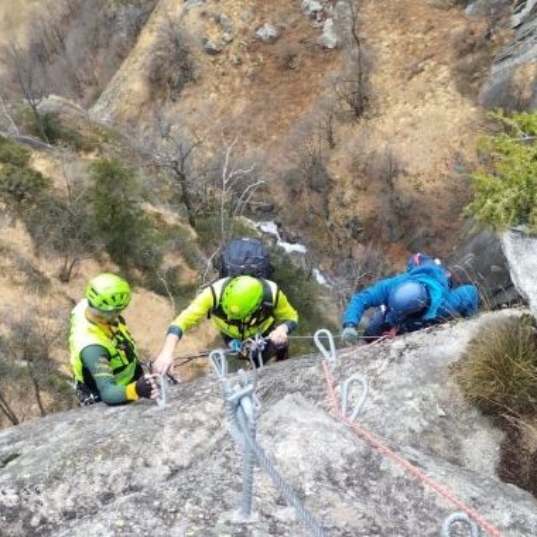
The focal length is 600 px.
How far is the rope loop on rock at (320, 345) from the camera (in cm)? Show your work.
Edges: (320, 328), (330, 361)
Real span ≈ 28.9 cm
Apparent span = √((330 - 320)² + (361 - 328)²) = 34 px
Distance = focal length · real span / apparent span = 600 · 28.9 / 34 = 510.0 cm
